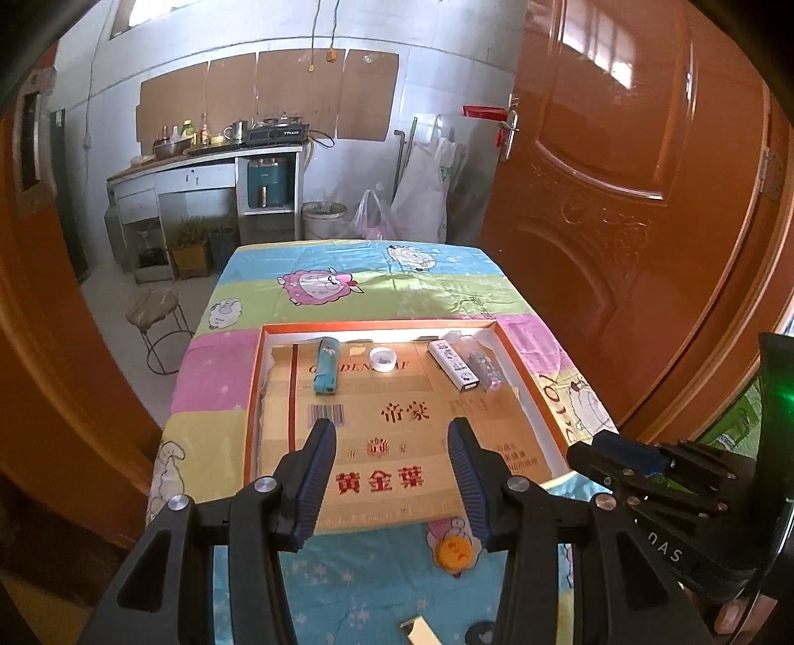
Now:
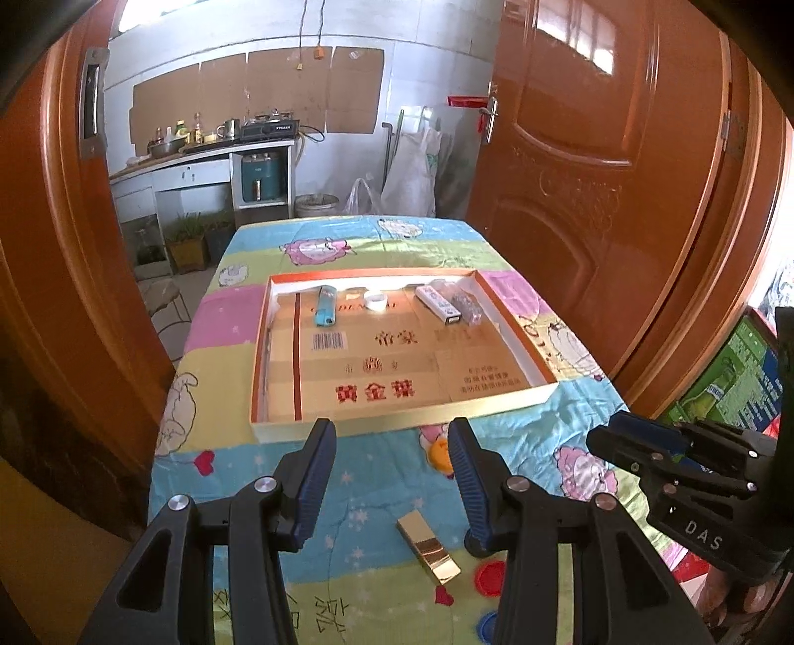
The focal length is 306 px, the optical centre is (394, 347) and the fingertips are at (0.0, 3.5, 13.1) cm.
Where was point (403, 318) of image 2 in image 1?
[413, 384]
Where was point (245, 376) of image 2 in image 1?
[235, 454]
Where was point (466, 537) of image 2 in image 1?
[468, 632]
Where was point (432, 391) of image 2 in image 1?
[442, 479]
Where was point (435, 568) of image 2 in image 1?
out of view
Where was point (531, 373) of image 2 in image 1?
[550, 451]
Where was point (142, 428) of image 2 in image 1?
[127, 503]
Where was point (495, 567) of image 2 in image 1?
out of view
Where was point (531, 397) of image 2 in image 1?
[549, 485]
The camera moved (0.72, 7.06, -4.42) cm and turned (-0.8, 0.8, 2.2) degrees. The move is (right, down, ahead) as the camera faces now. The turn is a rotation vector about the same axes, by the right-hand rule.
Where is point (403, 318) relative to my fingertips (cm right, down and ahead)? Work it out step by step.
In image 1: (413, 384)
Lens distortion: small
With the camera's turn undone = (413, 384) rotated by (0.8, -0.8, -2.2) degrees = (410, 379)
Parallax in y = 379 - 318 = 61 px
Pixels from centre = 379 - 347 = 32 px
Depth = (focal length × move down - pixels from centre × move ahead) / parallax = (306 × 7.06 - 32 × (-4.42)) / 61 = (2160.36 - (-141.44)) / 61 = 2301.8 / 61 = 37.7 cm
Right of the camera = (x - centre x) × depth / focal length = (403 - 394) × 37.7 / 306 = 1.1 cm
Down from the camera = (y - centre y) × depth / focal length = (318 - 347) × 37.7 / 306 = -3.6 cm
Offset = (right, down, depth) - fingertips = (1.1, -3.6, 37.7) - (0.0, 3.5, 13.1) = (1.1, -7.1, 24.6) cm
Would the fingertips close on that exact spot? no
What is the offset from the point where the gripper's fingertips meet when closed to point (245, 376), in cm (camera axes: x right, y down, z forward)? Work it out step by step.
In image 1: (235, 454)
Lens distortion: too large to triangulate
Estimated depth ≈ 28.8 cm
Right of the camera ≈ -15.4 cm
Down from the camera ≈ 3.0 cm
Offset = (right, down, depth) - fingertips = (-15.4, 3.0, 28.8) - (0.0, 3.5, 13.1) = (-15.4, -0.5, 15.7) cm
Would the fingertips close on that exact spot? no
